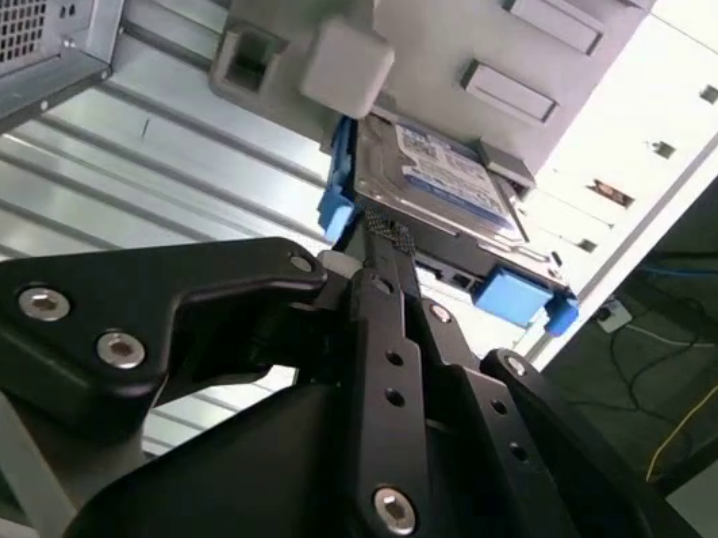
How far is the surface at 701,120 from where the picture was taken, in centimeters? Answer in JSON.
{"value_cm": 34.6}

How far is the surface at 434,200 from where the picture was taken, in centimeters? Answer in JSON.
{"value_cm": 23.7}

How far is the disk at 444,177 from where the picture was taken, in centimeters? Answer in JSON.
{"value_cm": 26.8}

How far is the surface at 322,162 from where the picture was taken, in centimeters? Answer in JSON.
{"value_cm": 36.3}

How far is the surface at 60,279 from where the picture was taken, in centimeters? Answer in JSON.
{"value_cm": 7.8}

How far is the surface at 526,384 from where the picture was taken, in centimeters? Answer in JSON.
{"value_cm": 11.6}

